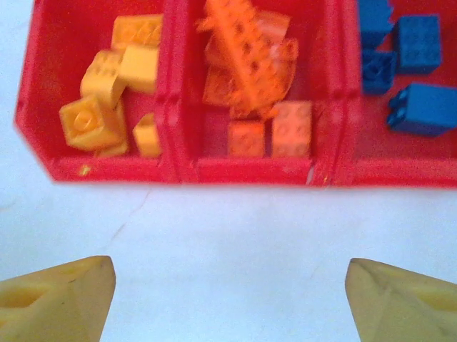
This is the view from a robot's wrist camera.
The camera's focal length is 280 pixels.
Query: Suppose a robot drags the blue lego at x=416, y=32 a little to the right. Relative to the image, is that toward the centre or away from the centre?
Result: Away from the centre
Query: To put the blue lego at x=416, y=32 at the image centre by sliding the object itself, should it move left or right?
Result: Left
